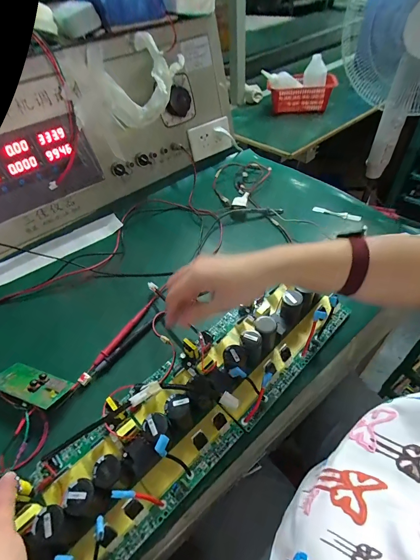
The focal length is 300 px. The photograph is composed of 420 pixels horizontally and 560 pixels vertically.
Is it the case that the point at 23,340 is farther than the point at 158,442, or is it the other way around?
the point at 23,340

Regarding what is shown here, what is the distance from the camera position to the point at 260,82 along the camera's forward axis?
3.082ft

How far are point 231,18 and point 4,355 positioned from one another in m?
1.017

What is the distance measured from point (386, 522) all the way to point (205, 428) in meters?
0.204

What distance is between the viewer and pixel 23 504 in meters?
0.320

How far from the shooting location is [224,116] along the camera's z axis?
2.295ft

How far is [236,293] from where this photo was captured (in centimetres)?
34.3

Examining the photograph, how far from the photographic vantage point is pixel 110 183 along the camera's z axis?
0.630m

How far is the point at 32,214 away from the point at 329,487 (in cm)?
63.4

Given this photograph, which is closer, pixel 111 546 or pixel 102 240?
pixel 111 546

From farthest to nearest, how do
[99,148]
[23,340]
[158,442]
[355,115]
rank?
1. [355,115]
2. [99,148]
3. [23,340]
4. [158,442]

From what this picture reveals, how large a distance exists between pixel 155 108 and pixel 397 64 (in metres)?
0.561

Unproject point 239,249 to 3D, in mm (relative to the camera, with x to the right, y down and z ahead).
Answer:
(60, -63, 617)

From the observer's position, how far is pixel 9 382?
40.7 cm

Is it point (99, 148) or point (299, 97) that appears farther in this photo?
point (299, 97)

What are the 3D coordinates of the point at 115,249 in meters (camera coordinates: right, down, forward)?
(-0.191, -0.062, 0.610)

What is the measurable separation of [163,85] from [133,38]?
0.101 m

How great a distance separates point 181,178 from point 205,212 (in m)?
0.112

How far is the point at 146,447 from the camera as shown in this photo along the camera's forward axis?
348 mm

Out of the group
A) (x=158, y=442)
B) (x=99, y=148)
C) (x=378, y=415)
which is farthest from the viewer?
(x=99, y=148)

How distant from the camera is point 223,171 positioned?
716 mm

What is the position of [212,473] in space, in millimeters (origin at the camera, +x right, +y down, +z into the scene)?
(3, 222, 345)

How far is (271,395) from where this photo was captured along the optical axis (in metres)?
0.392
